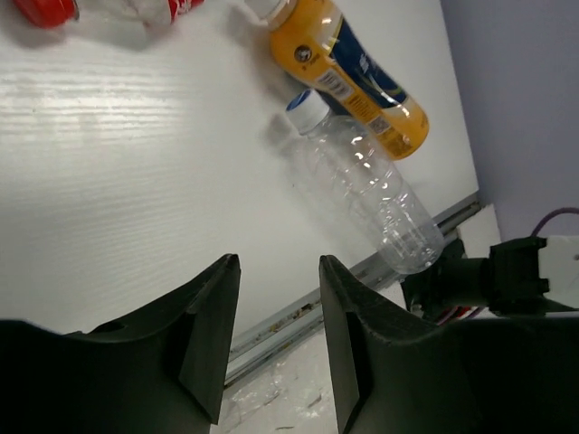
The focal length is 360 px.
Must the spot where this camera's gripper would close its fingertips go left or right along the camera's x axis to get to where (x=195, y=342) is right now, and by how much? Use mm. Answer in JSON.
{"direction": "left", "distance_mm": 18}

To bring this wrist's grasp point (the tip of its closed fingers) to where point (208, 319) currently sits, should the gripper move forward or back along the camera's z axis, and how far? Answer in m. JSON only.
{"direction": "back", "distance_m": 0.051}

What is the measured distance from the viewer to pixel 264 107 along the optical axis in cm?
29.6

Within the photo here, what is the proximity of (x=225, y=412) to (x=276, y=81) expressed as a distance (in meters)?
0.264

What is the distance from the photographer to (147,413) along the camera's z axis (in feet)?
0.211

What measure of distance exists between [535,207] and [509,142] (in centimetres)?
12.7

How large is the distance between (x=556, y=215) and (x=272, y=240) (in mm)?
586

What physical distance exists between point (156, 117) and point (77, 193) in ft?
0.230

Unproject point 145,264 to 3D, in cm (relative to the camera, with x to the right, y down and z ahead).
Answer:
(-8.9, 2.6, 21.3)

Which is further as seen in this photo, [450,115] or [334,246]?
[450,115]

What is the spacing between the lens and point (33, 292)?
0.173 meters

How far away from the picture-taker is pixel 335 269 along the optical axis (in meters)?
0.120

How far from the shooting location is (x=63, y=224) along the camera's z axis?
18.5 cm

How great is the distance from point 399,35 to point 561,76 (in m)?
0.297

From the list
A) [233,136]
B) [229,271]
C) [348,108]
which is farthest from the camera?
[348,108]

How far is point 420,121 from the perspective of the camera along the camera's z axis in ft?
1.167

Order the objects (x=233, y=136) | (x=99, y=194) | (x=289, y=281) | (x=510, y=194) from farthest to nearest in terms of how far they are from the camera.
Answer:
(x=510, y=194)
(x=289, y=281)
(x=233, y=136)
(x=99, y=194)

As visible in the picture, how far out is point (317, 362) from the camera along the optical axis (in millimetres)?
304

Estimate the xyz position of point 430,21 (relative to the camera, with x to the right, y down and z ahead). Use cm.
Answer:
(23.0, -33.4, 58.2)

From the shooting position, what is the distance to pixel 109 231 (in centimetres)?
20.1

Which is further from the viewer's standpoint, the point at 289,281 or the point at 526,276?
the point at 526,276

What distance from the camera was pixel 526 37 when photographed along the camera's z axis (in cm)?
58.6

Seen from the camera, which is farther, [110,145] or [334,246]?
[334,246]

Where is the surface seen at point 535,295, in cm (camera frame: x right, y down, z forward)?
(24.5, 7.4, 35.3)

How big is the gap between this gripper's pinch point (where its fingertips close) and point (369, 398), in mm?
90

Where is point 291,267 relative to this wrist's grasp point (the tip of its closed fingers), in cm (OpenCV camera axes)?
(0.6, 2.2, 14.9)

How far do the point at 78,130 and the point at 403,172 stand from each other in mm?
371
